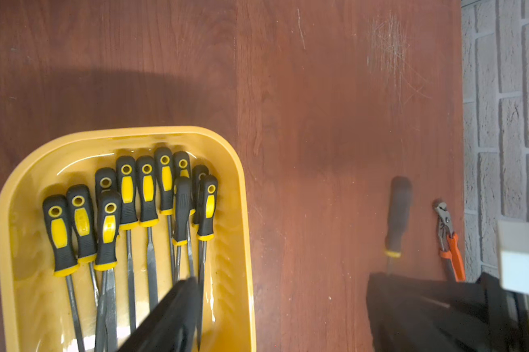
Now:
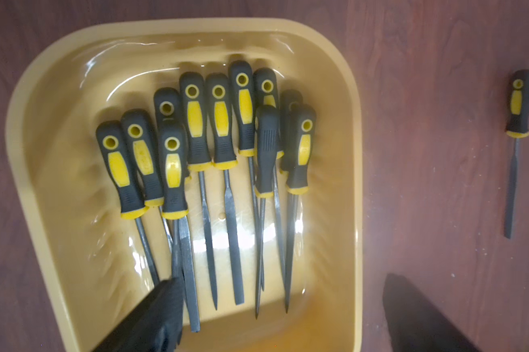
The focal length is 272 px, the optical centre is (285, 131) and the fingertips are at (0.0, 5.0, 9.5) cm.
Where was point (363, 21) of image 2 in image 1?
[248, 119]
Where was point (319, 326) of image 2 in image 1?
out of view
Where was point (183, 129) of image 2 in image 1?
[119, 197]
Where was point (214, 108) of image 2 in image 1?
[142, 180]
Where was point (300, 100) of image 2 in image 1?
[206, 172]
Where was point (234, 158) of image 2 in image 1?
[156, 217]
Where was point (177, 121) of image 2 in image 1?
[114, 191]
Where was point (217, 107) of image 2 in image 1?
[145, 179]
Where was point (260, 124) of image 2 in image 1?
[177, 190]
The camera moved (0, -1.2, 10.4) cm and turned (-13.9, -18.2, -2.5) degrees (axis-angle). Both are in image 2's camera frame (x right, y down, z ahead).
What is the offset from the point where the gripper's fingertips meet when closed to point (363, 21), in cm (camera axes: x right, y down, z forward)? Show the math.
Same point in image 1: (248, 119)
Lens distortion: small, but non-square pixels can throw off triangulation
Depth by eye ≈ 21.5 cm
Right of the camera ≈ 6.2 cm
Down from the camera ≈ -8.2 cm
From the fingertips = (right, down, depth) − fingertips = (6.2, -8.2, 21.5) − (0.0, 5.0, 9.5) = (6.2, -13.2, 12.0) cm
Between the fingers? no
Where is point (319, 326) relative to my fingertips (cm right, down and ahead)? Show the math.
Same point in image 1: out of view, so can't triangulate
Depth by eye ≈ 21.8 cm
Right of the camera ≈ 2.8 cm
Down from the camera ≈ 14.7 cm
From the fingertips = (right, down, depth) − fingertips = (2.8, 14.7, 21.8) − (0.0, 5.0, 9.5) = (2.8, 9.7, 12.3) cm
Between the fingers? no
